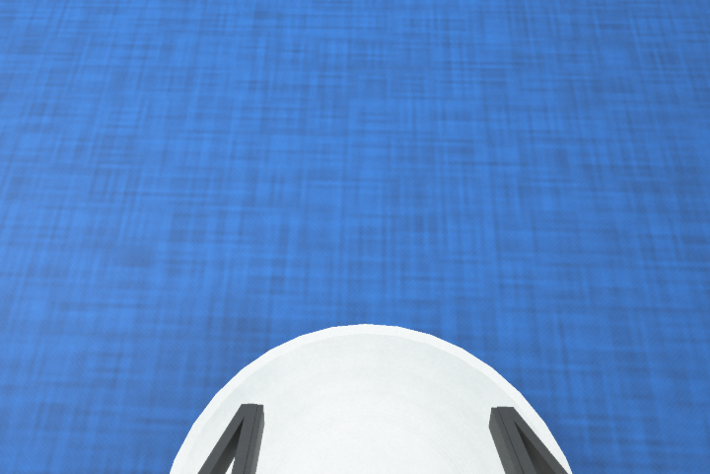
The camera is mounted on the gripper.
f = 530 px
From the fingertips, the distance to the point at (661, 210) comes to 16 cm.
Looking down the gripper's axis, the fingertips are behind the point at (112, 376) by 5 cm.
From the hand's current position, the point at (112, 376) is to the left.
